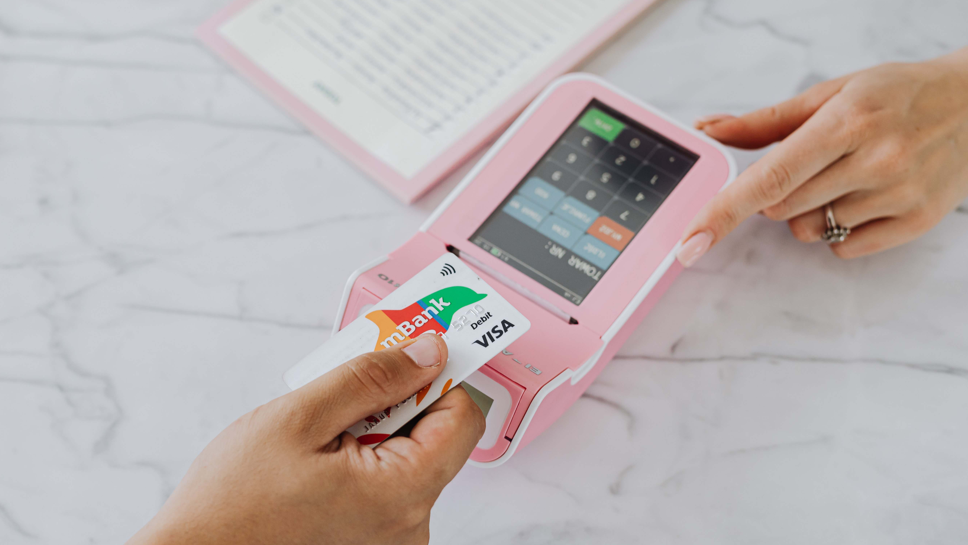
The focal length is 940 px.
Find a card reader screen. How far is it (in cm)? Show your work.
Position in the image: (584, 200)
Edges: (514, 266), (657, 134)
Apparent size = sqrt((657 - 514)**2 + (266 - 134)**2) = 195 px
Actual size ~ 8.9 cm
Distance = focal length * actual size / apparent size = 940 * 8.9 / 195 = 42.9 cm
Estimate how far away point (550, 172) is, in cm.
43.8
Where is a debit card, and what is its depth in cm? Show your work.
Position in the image: (419, 316)
Edges: (292, 389), (501, 296)
Apparent size = sqrt((501 - 292)**2 + (389 - 296)**2) = 229 px
Actual size ~ 9.2 cm
Distance = focal length * actual size / apparent size = 940 * 9.2 / 229 = 37.8 cm
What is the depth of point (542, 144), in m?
0.44
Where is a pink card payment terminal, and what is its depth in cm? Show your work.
Position in the image: (562, 242)
Edges: (471, 457), (646, 107)
Apparent size = sqrt((646 - 471)**2 + (457 - 107)**2) = 391 px
Actual size ~ 17.7 cm
Distance = focal length * actual size / apparent size = 940 * 17.7 / 391 = 42.6 cm
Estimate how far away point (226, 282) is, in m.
0.47
